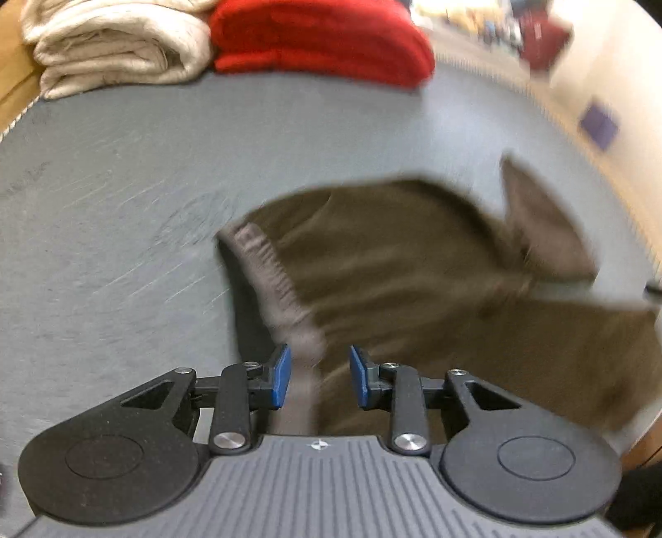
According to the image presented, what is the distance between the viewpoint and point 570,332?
347mm

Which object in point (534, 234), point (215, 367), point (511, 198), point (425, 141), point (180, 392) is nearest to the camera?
point (180, 392)

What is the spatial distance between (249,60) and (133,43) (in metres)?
0.31

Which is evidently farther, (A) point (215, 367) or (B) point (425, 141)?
(B) point (425, 141)

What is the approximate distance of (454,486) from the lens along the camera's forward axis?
46 millimetres

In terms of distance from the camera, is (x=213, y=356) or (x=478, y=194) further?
(x=478, y=194)

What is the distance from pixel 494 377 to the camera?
0.30 meters

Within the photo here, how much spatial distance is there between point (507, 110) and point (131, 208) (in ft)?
3.75

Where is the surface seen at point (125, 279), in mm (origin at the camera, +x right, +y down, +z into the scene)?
(-237, 3, 316)

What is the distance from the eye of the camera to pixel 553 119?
3.245 feet

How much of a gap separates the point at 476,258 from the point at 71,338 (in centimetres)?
52.4

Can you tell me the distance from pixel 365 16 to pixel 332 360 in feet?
2.35

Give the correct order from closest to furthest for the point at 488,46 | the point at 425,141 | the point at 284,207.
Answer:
the point at 284,207 → the point at 425,141 → the point at 488,46

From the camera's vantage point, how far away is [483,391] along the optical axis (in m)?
0.08

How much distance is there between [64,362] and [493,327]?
508 millimetres

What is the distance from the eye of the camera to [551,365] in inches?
12.57

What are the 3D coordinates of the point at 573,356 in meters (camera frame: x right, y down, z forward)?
(0.362, 0.115, 0.329)

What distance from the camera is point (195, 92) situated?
561mm

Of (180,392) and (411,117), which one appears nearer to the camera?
(180,392)

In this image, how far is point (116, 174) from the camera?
40.3 cm

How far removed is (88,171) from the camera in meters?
0.40

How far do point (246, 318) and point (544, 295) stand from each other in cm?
40.9

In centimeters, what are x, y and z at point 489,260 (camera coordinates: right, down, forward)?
(23.0, -2.3, 38.8)
